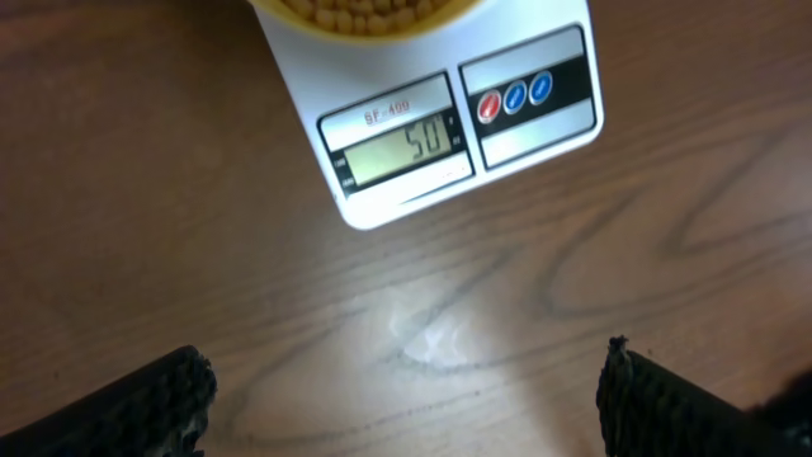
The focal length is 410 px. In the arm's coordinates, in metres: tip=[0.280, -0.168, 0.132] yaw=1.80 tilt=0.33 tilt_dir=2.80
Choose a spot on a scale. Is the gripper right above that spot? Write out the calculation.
Scale: at (435, 112)
Spot straight below the gripper: (361, 244)
Offset right in the picture ≈ 0.035 m
Offset up in the picture ≈ 0.071 m
Picture right, in the arm's axes = (cos(yaw), sin(yaw)) = (cos(1.80), sin(1.80)) = (-0.227, 0.974)
Picture up, in the arm's axes = (-sin(yaw), cos(yaw)) = (-0.974, -0.227)
Move = offset right × picture right + offset up × picture up = 0.035 × (-0.227, 0.974) + 0.071 × (-0.974, -0.227) = (-0.077, 0.018) m
Goal = tip + move = (0.280, -0.168) + (-0.077, 0.018) = (0.203, -0.150) m
Length of the move = √((-0.077)² + 0.018²) = 0.079 m
Lined up (within 0.02 m)? 0.079 ≥ 0.02, so no
